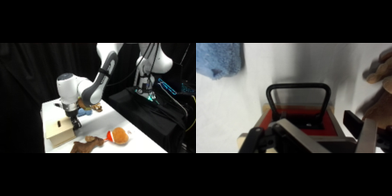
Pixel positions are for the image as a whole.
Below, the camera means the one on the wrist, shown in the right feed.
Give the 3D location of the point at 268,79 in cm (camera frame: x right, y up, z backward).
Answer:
(-5.3, 4.1, -21.2)

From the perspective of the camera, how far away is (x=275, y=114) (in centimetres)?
18.5

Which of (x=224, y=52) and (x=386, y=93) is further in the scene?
(x=386, y=93)

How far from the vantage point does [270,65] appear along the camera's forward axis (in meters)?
0.20

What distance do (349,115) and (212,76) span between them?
0.19 meters

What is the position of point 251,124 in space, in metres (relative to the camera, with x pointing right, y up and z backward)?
(-0.104, -0.062, -0.256)

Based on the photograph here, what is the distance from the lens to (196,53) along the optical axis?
0.14 metres

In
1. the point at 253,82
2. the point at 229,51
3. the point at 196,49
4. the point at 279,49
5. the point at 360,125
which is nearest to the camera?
the point at 360,125

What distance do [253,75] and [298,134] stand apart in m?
0.17

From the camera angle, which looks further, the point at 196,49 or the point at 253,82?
the point at 253,82

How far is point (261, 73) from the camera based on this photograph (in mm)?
208

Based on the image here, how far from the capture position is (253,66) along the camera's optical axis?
0.20m

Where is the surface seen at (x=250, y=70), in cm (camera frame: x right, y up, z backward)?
(-8.6, 5.7, -20.8)

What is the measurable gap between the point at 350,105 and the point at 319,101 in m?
0.07

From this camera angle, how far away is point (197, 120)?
0.26 metres

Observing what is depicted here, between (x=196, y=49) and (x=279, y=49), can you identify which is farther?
(x=279, y=49)

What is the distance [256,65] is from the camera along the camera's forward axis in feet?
0.67

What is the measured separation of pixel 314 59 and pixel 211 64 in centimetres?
16.0

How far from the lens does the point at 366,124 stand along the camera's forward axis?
99mm

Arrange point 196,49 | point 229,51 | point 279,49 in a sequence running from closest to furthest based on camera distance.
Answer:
point 196,49
point 229,51
point 279,49

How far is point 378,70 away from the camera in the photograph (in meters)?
0.18

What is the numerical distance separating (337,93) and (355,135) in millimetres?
113

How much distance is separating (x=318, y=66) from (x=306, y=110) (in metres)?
0.09
